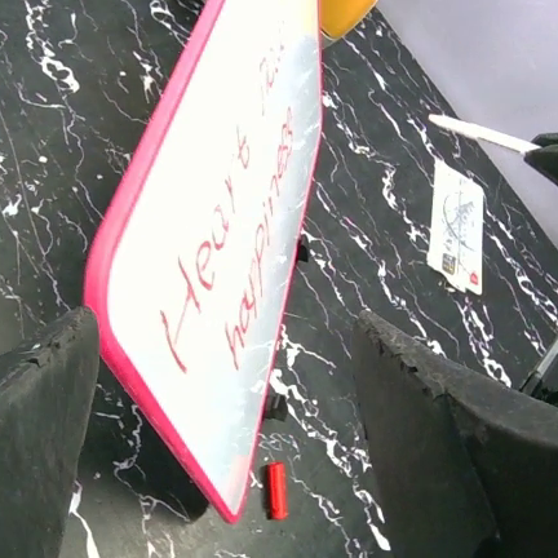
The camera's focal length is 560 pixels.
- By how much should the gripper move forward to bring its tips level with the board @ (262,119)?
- Approx. 0.194 metres.
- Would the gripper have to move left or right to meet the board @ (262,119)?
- Right.
